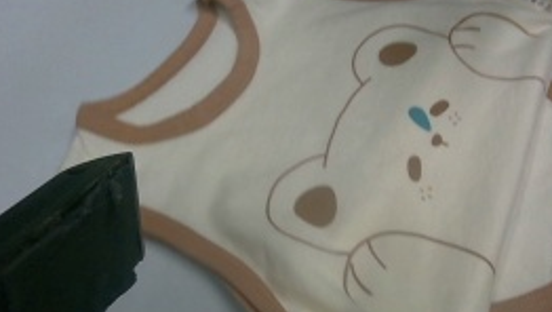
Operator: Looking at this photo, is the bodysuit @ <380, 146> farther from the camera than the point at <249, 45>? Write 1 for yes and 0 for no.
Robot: 0
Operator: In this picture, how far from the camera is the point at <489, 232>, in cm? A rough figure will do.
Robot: 21 cm
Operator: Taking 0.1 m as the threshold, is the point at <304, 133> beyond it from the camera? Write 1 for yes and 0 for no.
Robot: 1
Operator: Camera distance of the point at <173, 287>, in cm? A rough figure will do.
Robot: 20 cm
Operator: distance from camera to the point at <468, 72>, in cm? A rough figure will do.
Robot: 26 cm
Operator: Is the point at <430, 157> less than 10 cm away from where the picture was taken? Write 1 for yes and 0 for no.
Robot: 0
